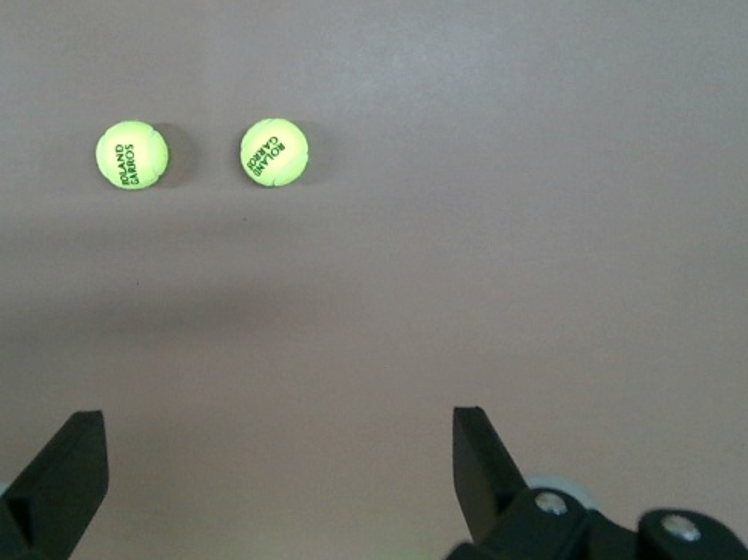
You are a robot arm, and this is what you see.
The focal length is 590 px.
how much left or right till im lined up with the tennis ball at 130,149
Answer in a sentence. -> Taken left-right from the claw, the tennis ball at 130,149 is located 16.6 cm left.
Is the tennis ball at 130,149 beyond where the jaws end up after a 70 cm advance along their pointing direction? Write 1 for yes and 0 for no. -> 0
